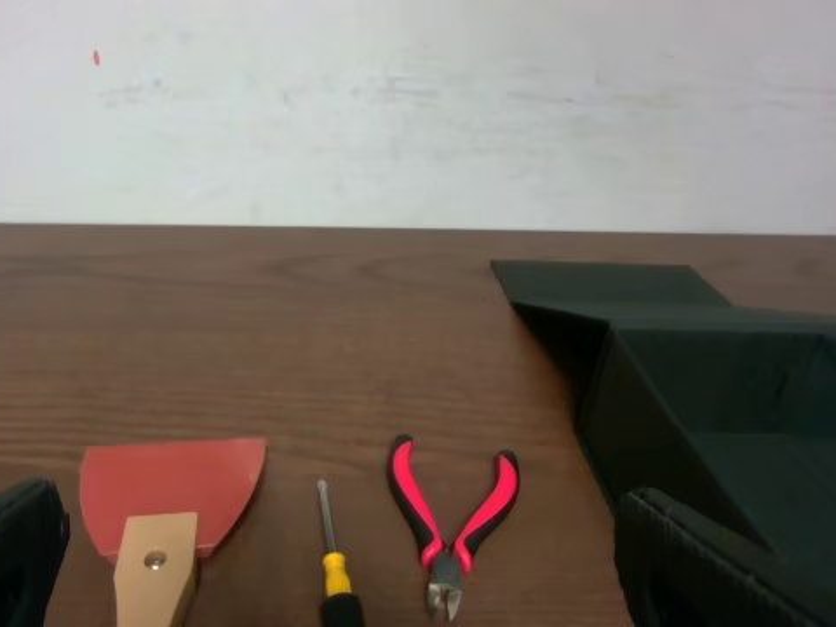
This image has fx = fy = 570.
Need the left-right offset of the wooden handle wrt the fingertips. Answer: Left by 3.4 inches.
How far forward is the wooden handle, measured from the fingertips along where the gripper points? Answer: 4.3 inches.
